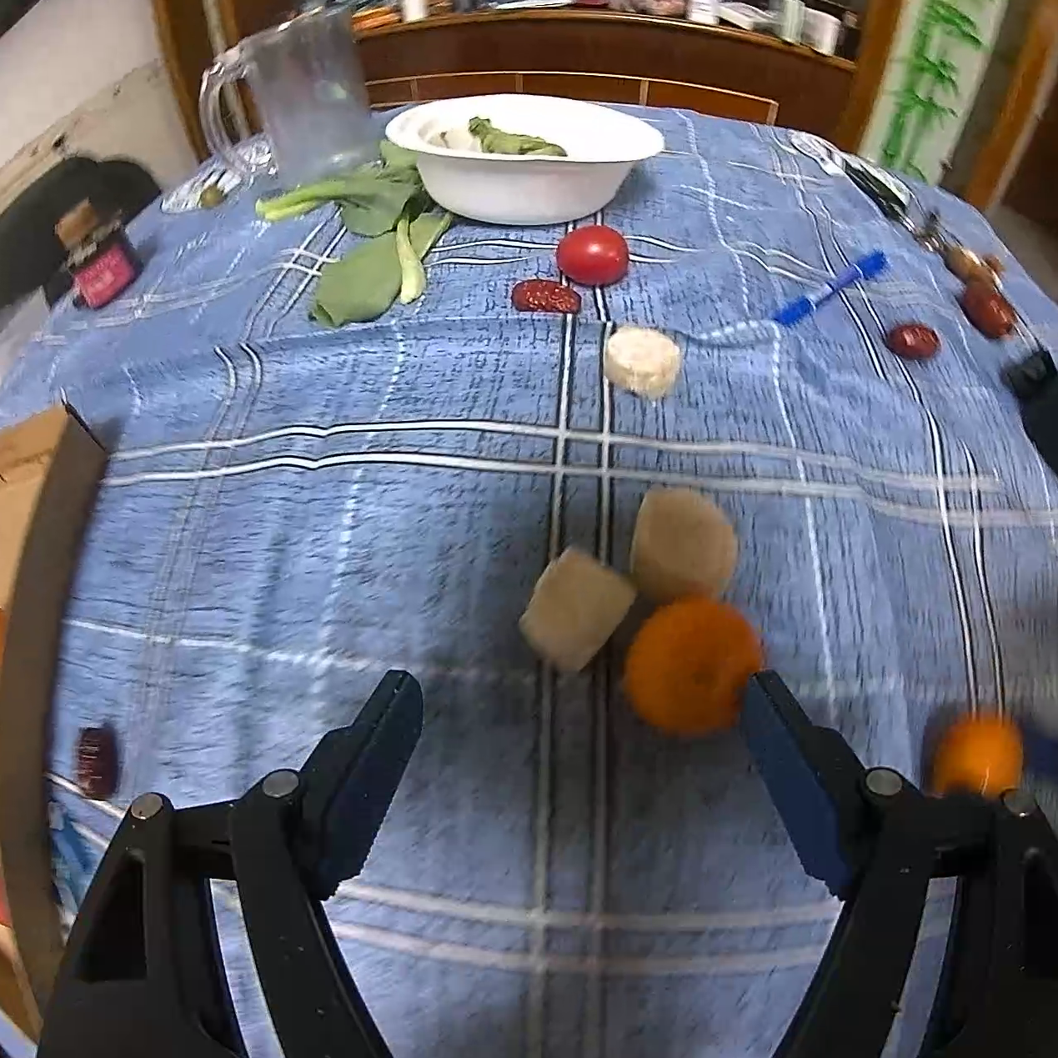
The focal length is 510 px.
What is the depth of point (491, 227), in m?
0.24
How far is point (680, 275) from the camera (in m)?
0.22
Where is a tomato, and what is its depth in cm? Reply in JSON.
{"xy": [592, 253], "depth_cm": 20.1}
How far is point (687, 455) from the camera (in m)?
0.18
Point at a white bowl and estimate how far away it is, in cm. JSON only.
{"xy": [523, 157], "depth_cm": 18.0}
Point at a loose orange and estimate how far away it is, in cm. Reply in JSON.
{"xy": [689, 664], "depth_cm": 12.0}
